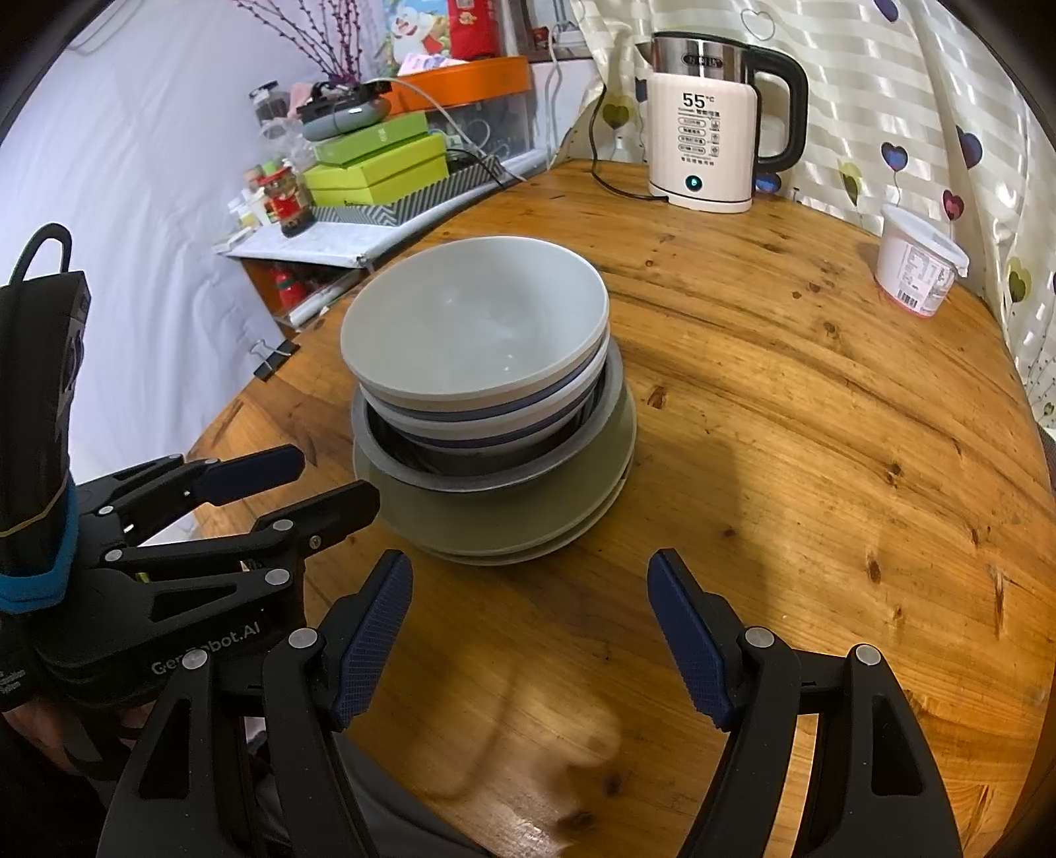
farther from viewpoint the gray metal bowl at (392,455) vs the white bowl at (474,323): the white bowl
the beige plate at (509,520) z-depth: 171 mm
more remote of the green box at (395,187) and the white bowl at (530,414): the green box
